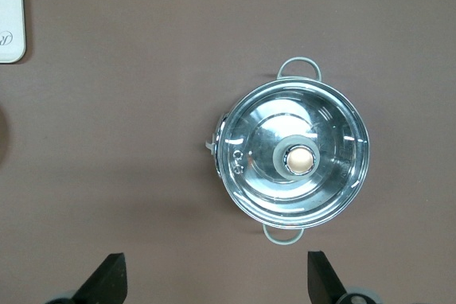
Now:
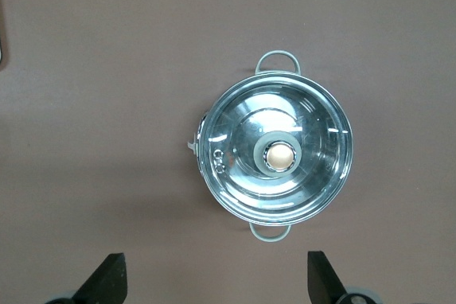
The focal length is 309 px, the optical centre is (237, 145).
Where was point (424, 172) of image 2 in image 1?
[434, 184]
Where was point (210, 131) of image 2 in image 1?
[229, 133]
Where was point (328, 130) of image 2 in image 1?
[343, 137]
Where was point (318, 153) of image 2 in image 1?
[332, 160]
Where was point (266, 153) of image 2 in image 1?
[286, 156]
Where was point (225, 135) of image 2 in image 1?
[242, 138]
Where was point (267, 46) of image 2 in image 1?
[287, 53]
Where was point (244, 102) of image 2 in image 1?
[263, 106]
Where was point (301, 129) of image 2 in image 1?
[316, 135]
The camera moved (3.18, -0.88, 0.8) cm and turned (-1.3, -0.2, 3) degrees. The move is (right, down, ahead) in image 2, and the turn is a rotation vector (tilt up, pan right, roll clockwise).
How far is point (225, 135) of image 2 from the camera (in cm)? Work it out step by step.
Match in image 1: (242, 138)
Lens distortion: small
Corrected for the turn = (242, 138) rotated by (1.3, 0.2, -3) degrees = (243, 131)
Parallax in x = 243 − 225 = 18 px
Pixels from centre = 243 − 237 = 6 px
Depth = (focal length × move right − pixels from centre × move ahead) / parallax = (309 × 3.18 − 6 × 0.8) / 18 = (982.62 − 4.8) / 18 = 977.82 / 18 = 54.3 cm
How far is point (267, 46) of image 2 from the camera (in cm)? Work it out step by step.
Match in image 1: (287, 53)
Lens distortion: small
Corrected for the turn = (287, 53) rotated by (1.3, 0.2, -3) degrees = (283, 43)
Parallax in x = 283 − 267 = 16 px
Pixels from centre = 283 − 237 = 46 px
Depth = (focal length × move right − pixels from centre × move ahead) / parallax = (309 × 3.18 − 46 × 0.8) / 16 = (982.62 − 36.8) / 16 = 945.82 / 16 = 59.1 cm
